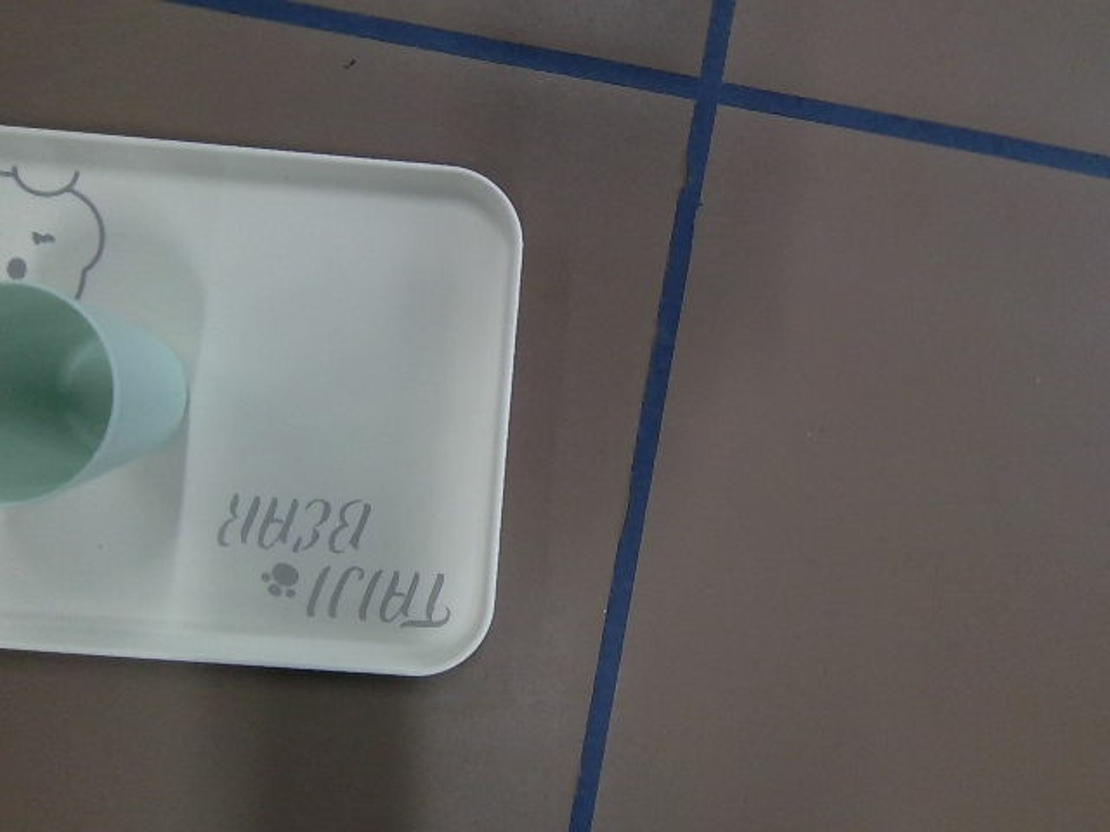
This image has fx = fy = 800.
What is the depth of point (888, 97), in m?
0.367
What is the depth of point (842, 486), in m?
0.370
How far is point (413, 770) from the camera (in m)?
0.363
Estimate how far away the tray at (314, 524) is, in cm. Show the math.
True size ≈ 22.5 cm
Edges: (227, 663), (264, 150)
Size in the image = sqrt((264 - 227)^2 + (663 - 150)^2) = 514 px
Distance from the camera = focal length * true size / size in the image = 800 * 22.5 / 514 = 35.0 cm
